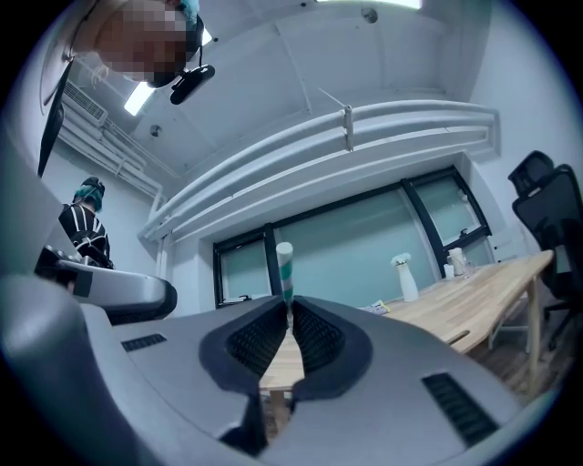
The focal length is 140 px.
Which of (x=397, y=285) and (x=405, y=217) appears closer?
(x=397, y=285)

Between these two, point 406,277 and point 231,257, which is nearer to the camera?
point 406,277

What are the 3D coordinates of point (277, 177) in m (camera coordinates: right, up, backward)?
(-0.162, 0.513, -1.268)

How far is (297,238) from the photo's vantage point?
1514 millimetres

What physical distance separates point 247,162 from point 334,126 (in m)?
0.719

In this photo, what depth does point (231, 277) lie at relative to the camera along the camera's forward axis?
1618mm

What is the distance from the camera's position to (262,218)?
147.0 centimetres

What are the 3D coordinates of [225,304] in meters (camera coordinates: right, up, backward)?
(-0.840, -0.914, -1.450)

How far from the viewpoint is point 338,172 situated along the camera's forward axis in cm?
126.4

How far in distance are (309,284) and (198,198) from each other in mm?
1470

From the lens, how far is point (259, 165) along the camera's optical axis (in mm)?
1098

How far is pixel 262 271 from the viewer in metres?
1.501

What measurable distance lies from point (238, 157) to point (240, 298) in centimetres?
146.2

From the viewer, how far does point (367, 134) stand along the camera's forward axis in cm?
91.8

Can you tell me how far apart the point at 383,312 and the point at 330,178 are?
1.156 metres

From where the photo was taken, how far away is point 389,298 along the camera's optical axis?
3.410ft

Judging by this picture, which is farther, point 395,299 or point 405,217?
point 405,217

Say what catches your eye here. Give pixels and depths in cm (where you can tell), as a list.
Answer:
- straw [284,269]
- white bottle [407,278]: 65.7 cm
